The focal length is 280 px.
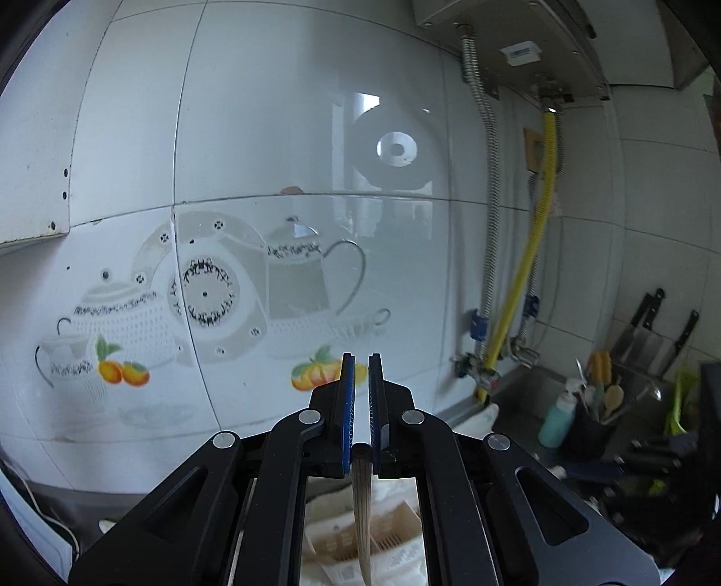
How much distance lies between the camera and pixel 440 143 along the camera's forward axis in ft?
1.05

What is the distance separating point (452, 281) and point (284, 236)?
243 millimetres

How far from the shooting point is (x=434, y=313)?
1.252 ft

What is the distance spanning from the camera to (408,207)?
0.32m

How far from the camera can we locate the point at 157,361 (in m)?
0.22

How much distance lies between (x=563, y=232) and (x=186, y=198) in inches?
25.43

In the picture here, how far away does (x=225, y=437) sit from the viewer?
69mm

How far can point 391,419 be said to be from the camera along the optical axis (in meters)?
0.08

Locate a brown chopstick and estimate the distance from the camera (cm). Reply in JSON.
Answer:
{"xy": [362, 505], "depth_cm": 8.6}

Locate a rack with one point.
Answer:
(637, 369)

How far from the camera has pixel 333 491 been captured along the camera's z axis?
13.44 inches

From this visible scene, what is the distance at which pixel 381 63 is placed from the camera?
0.834 feet

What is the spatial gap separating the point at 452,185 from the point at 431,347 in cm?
23.3

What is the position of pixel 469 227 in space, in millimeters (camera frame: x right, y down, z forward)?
(156, -94, 379)

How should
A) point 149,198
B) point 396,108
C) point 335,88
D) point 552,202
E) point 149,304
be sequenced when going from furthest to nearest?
point 552,202 → point 396,108 → point 335,88 → point 149,304 → point 149,198

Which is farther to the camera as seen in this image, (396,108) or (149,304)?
(396,108)

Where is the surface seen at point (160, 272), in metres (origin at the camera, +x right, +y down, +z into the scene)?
(-0.187, -0.018, 0.206)

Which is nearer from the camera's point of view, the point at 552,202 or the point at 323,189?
the point at 323,189

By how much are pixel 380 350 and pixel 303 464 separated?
286 mm
